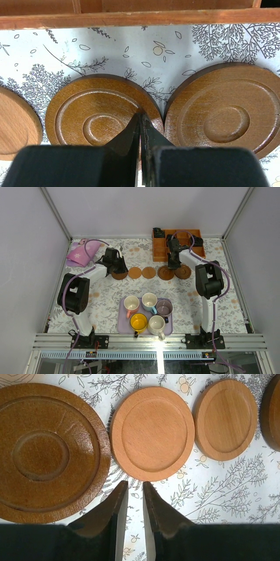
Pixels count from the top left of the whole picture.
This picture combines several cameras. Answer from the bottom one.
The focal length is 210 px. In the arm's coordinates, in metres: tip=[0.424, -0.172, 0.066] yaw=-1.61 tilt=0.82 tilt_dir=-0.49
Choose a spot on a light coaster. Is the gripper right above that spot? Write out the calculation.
Light coaster: pixel (152, 433)
Going straight down, the gripper lands at: (111, 469)
Gap right in the picture ≈ 0.039 m
Gap up in the picture ≈ 0.034 m
Picture right, in the arm's axes = (cos(yaw), sin(yaw)) = (cos(-1.61), sin(-1.61)) = (-0.039, -0.999)
Picture up, in the arm's axes = (-sin(yaw), cos(yaw)) = (0.999, -0.039)
Move = gap right × picture right + gap up × picture up = 0.039 × (-0.039, -0.999) + 0.034 × (0.999, -0.039) = (0.032, -0.040) m
New position = tip + move = (0.424, -0.172) + (0.032, -0.040) = (0.456, -0.212) m
Distance to move = √(0.032² + (-0.040)²) = 0.051 m
Lined up (within 0.02 m)? 0.051 ≥ 0.02, so no
